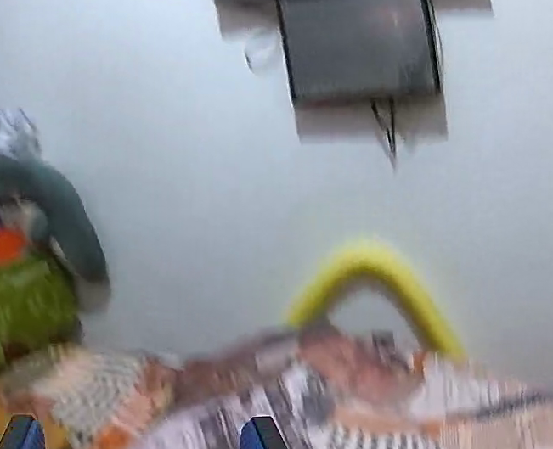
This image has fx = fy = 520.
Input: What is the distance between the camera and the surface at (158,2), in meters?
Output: 1.446
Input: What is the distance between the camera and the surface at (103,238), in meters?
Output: 1.676
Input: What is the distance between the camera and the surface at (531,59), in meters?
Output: 1.216
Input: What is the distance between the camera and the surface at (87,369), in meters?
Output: 1.007
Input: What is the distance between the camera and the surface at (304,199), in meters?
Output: 1.474
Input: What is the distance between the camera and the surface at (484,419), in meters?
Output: 0.609
